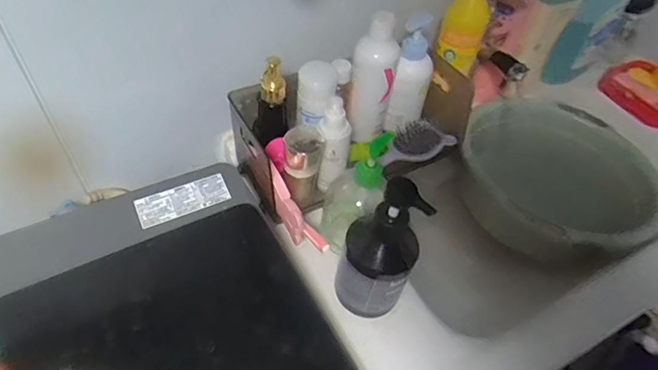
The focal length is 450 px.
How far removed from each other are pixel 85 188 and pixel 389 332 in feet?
1.45

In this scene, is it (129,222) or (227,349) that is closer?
(227,349)

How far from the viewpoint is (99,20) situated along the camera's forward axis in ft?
1.75

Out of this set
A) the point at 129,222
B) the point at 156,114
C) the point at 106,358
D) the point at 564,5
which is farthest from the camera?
the point at 564,5

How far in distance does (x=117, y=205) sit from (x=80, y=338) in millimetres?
166

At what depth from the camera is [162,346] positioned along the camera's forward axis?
435 millimetres

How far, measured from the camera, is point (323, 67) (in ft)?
1.86

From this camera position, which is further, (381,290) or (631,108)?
(631,108)

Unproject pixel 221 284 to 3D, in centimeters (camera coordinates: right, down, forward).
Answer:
(-11.2, 10.2, 46.6)

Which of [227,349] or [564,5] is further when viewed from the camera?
[564,5]

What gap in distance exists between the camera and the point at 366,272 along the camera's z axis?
1.526 ft

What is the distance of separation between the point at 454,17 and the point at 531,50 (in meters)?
0.20

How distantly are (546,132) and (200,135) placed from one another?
595mm

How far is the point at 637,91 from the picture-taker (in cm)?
83.1

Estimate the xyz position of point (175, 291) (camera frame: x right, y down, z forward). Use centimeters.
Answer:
(-15.9, 11.0, 46.1)

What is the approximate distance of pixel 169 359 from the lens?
0.43 metres

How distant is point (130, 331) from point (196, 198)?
6.78 inches

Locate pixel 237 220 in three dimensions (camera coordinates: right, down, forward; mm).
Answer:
(-102, 39, 499)

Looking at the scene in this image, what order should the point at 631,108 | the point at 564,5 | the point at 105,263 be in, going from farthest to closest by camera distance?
1. the point at 631,108
2. the point at 564,5
3. the point at 105,263

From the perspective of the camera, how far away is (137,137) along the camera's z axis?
625mm

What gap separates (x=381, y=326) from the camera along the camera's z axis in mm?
521

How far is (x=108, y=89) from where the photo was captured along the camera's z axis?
0.58 meters

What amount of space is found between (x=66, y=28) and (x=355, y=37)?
35.8cm
